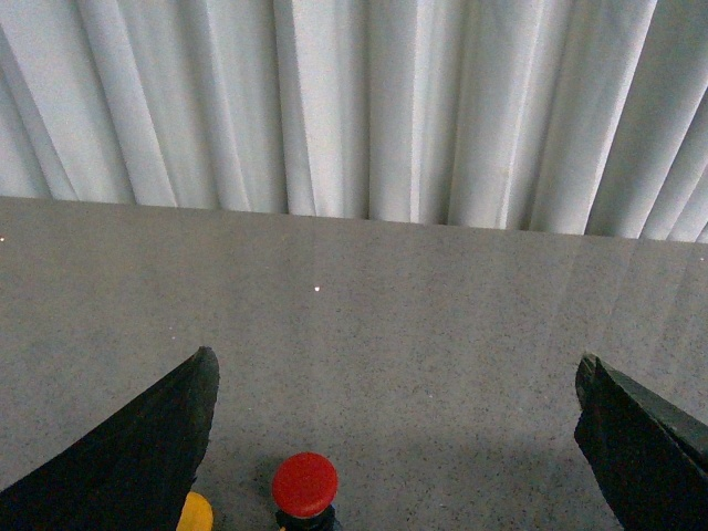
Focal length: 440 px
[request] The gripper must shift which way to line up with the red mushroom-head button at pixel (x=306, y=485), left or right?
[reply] left
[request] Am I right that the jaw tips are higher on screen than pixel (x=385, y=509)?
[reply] Yes
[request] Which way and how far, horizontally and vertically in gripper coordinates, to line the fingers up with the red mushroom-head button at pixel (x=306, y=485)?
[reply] 3.5 centimeters left, then 16.2 centimeters down
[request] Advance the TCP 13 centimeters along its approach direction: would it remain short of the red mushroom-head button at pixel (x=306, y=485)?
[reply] No
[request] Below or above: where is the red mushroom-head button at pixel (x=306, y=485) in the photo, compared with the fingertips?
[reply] Below
